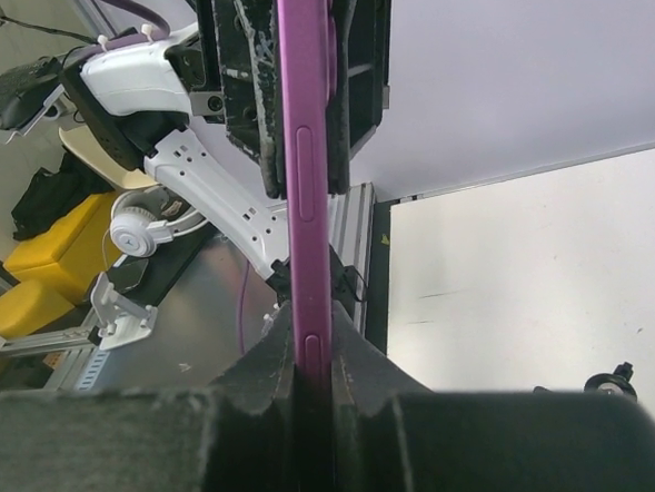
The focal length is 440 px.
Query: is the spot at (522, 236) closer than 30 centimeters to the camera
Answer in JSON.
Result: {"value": false}
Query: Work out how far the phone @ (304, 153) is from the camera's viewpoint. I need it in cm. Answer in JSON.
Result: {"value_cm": 8.7}
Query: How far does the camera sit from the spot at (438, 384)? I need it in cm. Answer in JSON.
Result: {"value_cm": 48.7}
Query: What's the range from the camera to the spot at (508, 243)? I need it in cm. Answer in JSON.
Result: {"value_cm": 59.6}
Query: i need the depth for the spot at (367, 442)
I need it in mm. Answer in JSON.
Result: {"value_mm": 46}
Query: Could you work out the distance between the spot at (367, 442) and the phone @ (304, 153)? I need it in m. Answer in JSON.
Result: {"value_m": 0.058}
